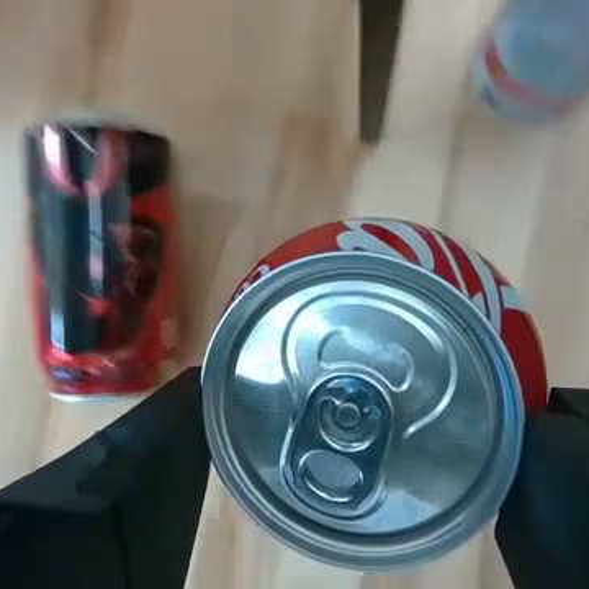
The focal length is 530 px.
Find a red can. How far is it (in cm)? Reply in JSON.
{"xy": [395, 238], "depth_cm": 8.7}
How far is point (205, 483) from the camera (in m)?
0.091
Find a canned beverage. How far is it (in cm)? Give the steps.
Location: (373, 375)
Edge pixels: (221, 322), (517, 460)
Size in the image = √((517 − 221)² + (460 − 322)²) = 327 px
Real size ≈ 5.1 cm
Distance from the camera = focal length × real size / size in the image = 530 × 5.1 / 327 = 8.3 cm
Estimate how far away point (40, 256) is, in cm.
21.8
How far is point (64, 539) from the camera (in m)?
0.046
